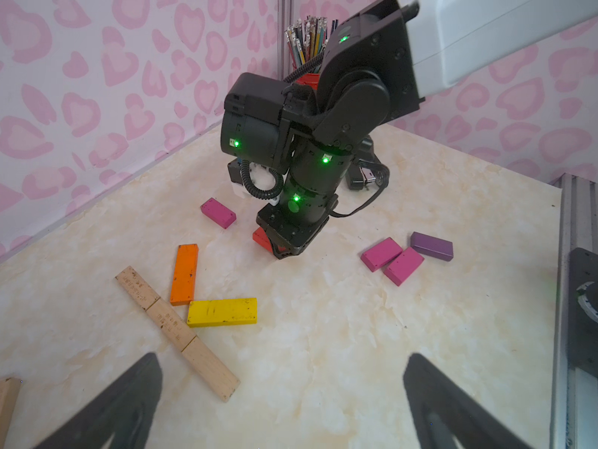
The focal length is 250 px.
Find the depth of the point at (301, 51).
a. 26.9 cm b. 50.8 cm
b. 50.8 cm

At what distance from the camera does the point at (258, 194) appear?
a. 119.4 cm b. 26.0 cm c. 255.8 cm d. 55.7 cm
b. 26.0 cm

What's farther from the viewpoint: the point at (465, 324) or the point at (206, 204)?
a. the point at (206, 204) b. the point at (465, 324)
a. the point at (206, 204)

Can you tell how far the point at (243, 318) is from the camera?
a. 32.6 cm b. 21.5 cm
a. 32.6 cm

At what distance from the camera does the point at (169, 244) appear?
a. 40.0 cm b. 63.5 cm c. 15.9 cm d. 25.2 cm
a. 40.0 cm

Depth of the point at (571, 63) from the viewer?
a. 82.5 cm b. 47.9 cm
b. 47.9 cm

